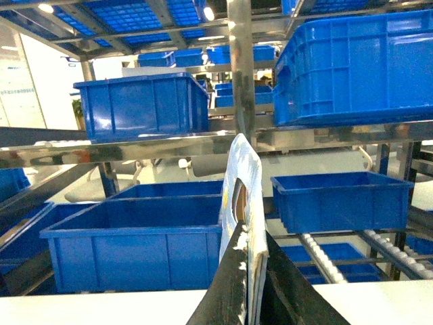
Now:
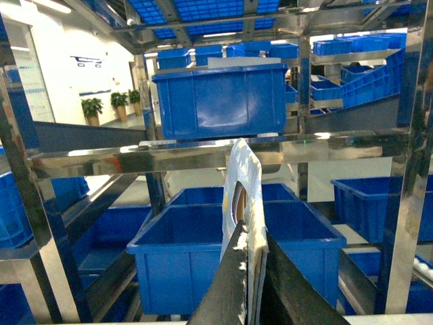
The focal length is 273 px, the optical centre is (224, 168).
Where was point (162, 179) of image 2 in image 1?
[115, 178]
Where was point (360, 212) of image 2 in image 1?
[283, 205]
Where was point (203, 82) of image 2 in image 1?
[117, 89]
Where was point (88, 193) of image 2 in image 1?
[26, 188]
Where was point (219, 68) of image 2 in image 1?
[129, 77]
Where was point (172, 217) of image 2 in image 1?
[108, 208]
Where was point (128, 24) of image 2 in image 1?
[66, 35]
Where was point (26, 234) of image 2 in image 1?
out of view
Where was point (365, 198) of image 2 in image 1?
[282, 193]
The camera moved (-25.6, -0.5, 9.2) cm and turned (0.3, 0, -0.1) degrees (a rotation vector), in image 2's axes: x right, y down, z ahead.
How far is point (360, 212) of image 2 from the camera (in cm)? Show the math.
Same point in image 1: (283, 205)
Lens distortion: small
Corrected for the turn = (283, 205) rotated by (-0.3, 0, 0.1) degrees = (283, 207)
Disparity in x = 283 - 360 = -77 px
Pixels from centre = 283 - 224 = 59 px
Depth = (focal length * move right - pixels from centre * move ahead) / disparity = (273 * (-25.6) - 59 * 9.2) / (-77) = (-6988.8 - 542.8) / (-77) = -7531.6 / (-77) = 97.8 cm
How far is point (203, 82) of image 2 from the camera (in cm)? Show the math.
Same point in image 1: (117, 89)
Lens distortion: small
Corrected for the turn = (117, 89) rotated by (-0.3, 0, 0.1) degrees = (117, 90)
Disparity in x = 117 - 203 = -86 px
Pixels from centre = 117 - 224 = -107 px
Depth = (focal length * move right - pixels from centre * move ahead) / disparity = (273 * (-25.6) - (-107) * 9.2) / (-86) = (-6988.8 - (-984.4)) / (-86) = -6004.4 / (-86) = 69.8 cm
